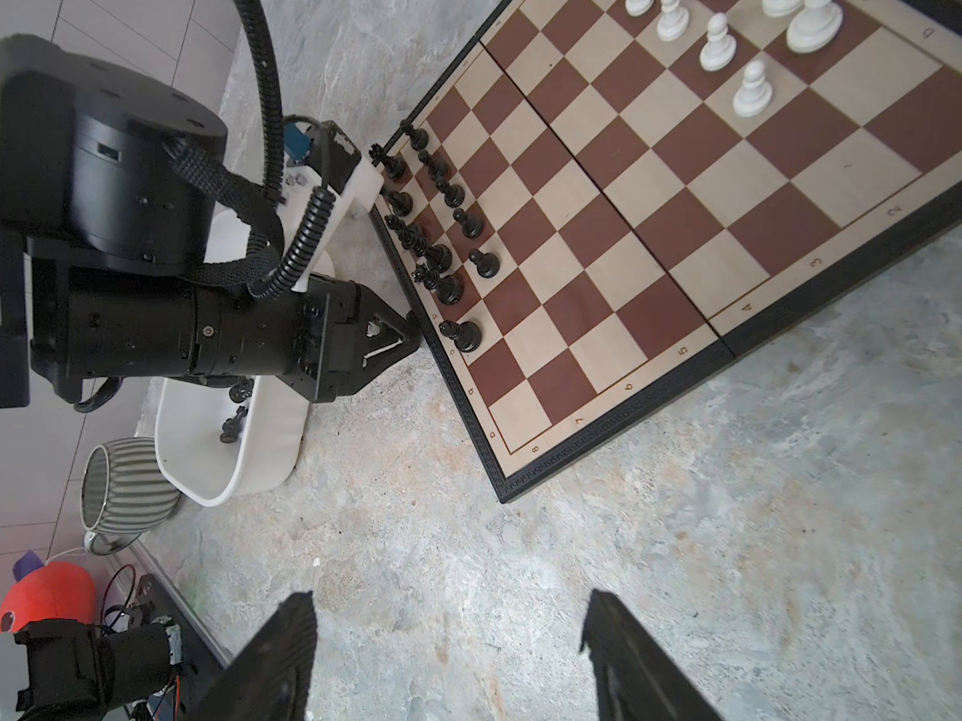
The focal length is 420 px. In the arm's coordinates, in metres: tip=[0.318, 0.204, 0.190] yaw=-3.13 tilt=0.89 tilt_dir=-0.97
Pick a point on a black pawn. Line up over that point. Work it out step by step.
Black pawn: at (464, 332)
Where the gripper would land: (621, 538)
Offset right in the image ≈ -0.081 m
Offset up in the image ≈ 0.119 m
Image right, in the arm's axes = (cos(yaw), sin(yaw)) = (cos(-3.13), sin(-3.13)) = (-1.000, -0.012)
Image up, in the arm's axes = (-sin(yaw), cos(yaw)) = (0.012, -1.000)
Move = offset right × image right + offset up × image up = -0.081 × (-1.000, -0.012) + 0.119 × (0.012, -1.000) = (0.082, -0.118) m
Goal = tip + move = (0.318, 0.204) + (0.082, -0.118) = (0.400, 0.086) m
Distance to move = √(0.082² + (-0.118)²) = 0.144 m
Lined up already (within 0.02 m)? 0.144 ≥ 0.02, so no
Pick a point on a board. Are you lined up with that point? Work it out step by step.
Board: at (681, 224)
Where the gripper would land: (621, 538)
Offset right in the image ≈ 0.051 m
Offset up in the image ≈ 0.152 m
Image right, in the arm's axes = (cos(yaw), sin(yaw)) = (cos(-3.13), sin(-3.13)) = (-1.000, -0.012)
Image up, in the arm's axes = (-sin(yaw), cos(yaw)) = (0.012, -1.000)
Move = offset right × image right + offset up × image up = 0.051 × (-1.000, -0.012) + 0.152 × (0.012, -1.000) = (-0.049, -0.153) m
Goal = tip + move = (0.318, 0.204) + (-0.049, -0.153) = (0.269, 0.051) m
Distance to move = √((-0.049)² + (-0.153)²) = 0.161 m
Lined up (within 0.02 m)? 0.161 ≥ 0.02, so no
